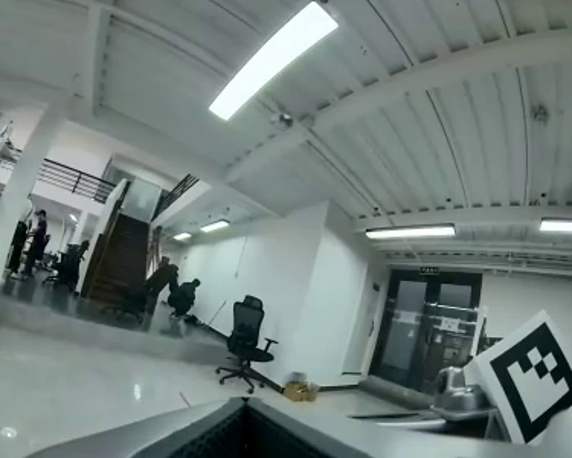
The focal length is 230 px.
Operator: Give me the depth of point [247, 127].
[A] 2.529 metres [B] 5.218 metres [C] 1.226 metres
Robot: A
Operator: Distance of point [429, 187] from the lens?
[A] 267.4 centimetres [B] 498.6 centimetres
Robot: A
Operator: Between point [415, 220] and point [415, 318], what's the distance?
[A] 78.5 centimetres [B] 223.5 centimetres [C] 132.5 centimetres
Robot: B
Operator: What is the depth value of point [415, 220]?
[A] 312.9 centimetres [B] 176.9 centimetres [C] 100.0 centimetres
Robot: A
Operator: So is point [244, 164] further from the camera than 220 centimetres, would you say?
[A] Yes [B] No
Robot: A
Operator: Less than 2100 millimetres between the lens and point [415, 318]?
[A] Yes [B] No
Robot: B
